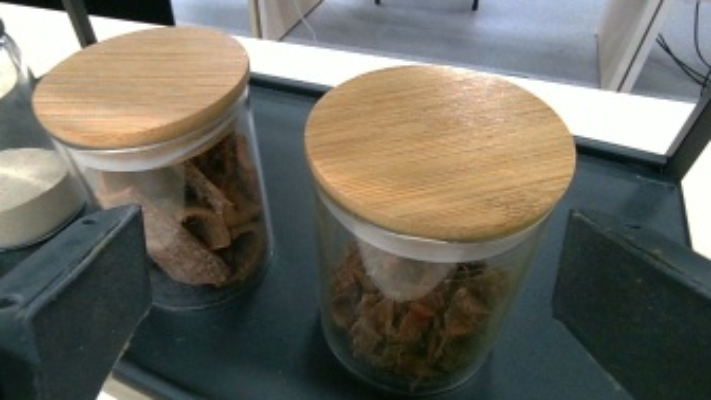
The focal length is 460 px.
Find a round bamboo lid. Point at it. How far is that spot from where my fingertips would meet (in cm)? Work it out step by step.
Where the fingertips would meet: at (342, 219), depth ≈ 11.2 cm
Round bamboo lid: at (443, 149), depth ≈ 11.4 cm
Forward = object depth - fingertip depth = 11.4 - 11.2 = 0.2 cm
Right of the fingertips ≈ 2.5 cm
Down from the fingertips ≈ -1.7 cm
Total distance = √(forward² + right² + down²) = √(0.2² + 2.5² + (-1.7)²) = 3.0 cm
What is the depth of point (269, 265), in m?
0.198
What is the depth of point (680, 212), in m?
0.207
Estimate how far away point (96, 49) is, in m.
0.160
